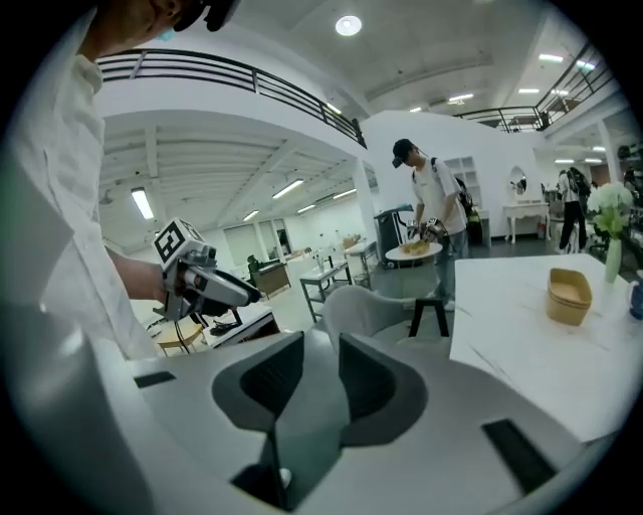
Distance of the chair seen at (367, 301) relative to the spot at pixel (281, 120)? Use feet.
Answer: 7.3
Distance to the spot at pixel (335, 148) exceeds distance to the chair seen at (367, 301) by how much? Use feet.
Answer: 5.7
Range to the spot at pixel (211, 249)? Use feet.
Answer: 0.8
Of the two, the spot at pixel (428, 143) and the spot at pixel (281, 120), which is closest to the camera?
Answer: spot at pixel (281, 120)
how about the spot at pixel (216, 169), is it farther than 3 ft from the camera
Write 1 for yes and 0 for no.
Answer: 1
